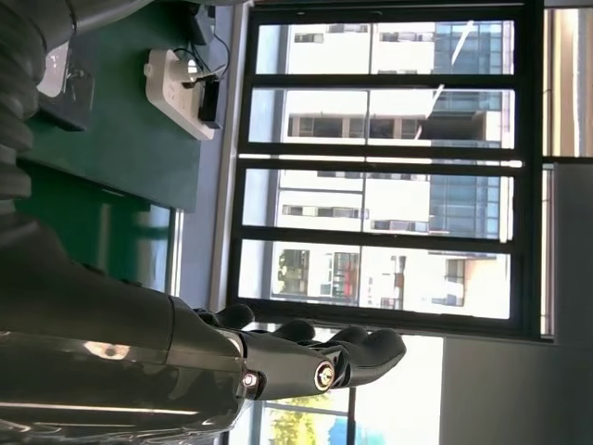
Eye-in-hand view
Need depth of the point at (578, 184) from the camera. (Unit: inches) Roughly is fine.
105 in
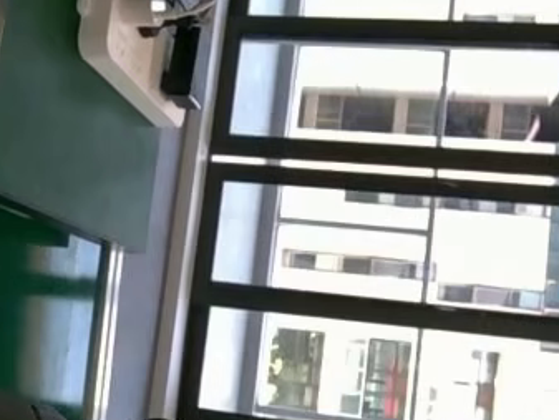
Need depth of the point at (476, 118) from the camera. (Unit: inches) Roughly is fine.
121 in
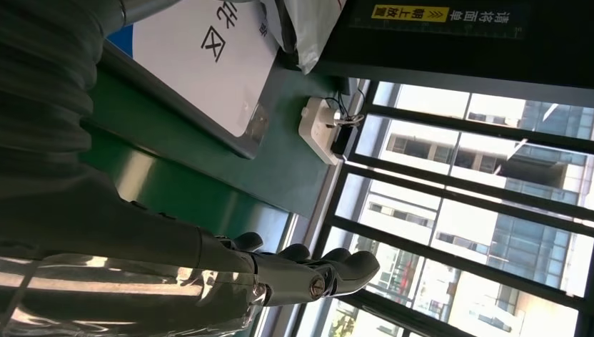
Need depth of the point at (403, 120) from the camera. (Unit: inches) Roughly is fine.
122 in
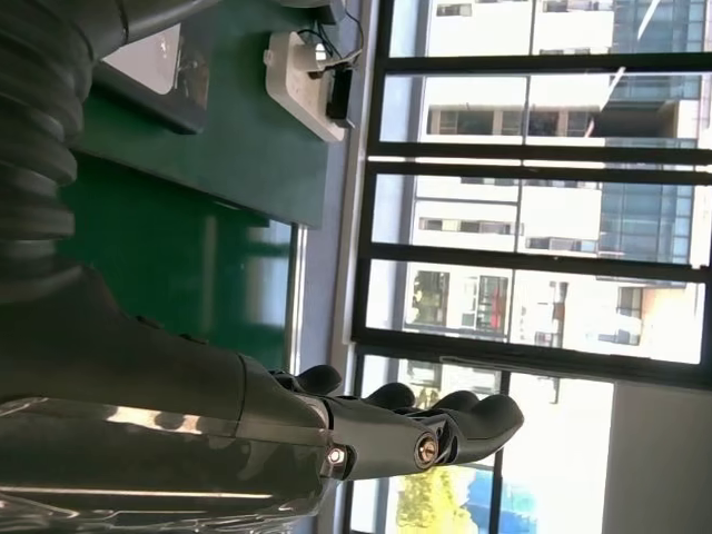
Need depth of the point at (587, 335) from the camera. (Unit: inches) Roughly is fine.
106 in
